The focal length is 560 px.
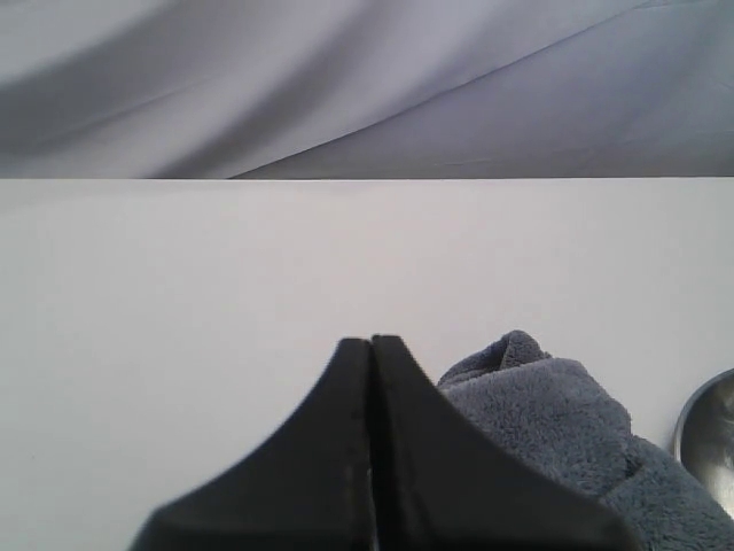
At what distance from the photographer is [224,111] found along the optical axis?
1050mm

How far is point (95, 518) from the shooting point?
0.991 ft

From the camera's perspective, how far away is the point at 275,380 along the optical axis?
1.276 ft

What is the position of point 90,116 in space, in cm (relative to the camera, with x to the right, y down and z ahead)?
(-50.4, -24.5, 104.5)

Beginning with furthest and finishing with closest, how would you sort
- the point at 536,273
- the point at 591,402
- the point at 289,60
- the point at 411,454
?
the point at 289,60 → the point at 536,273 → the point at 591,402 → the point at 411,454

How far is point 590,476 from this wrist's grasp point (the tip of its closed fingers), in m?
0.145

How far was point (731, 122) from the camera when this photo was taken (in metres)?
1.078

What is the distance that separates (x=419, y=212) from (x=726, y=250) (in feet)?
0.958

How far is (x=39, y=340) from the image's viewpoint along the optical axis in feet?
1.416

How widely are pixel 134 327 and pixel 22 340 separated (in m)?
0.081

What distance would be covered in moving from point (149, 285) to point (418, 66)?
27.48 inches

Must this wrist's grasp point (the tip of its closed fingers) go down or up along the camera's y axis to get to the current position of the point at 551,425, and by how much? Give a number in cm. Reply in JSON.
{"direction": "down", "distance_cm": 4.4}

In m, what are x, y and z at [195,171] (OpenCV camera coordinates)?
(-0.331, -0.153, 1.106)

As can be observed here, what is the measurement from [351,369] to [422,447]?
0.027 m

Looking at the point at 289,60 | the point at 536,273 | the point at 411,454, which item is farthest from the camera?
the point at 289,60

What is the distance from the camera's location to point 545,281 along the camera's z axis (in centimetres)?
48.9

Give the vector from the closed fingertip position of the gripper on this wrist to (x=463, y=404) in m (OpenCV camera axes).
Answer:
(0.042, 0.036, 0.129)

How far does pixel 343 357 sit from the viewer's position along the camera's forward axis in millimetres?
104

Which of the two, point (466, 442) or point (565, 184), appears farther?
point (565, 184)

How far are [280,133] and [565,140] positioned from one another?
1.816ft

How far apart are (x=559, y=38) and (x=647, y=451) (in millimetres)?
914

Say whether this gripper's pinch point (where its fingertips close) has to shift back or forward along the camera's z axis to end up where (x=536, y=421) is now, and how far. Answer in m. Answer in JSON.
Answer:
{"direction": "forward", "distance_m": 0.128}

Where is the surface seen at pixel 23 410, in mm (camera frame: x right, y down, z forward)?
(-221, 104, 370)

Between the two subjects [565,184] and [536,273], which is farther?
[565,184]

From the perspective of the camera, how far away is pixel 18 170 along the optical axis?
1.092 m

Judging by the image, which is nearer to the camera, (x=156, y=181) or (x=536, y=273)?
(x=536, y=273)

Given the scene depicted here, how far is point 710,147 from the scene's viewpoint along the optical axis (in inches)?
43.65
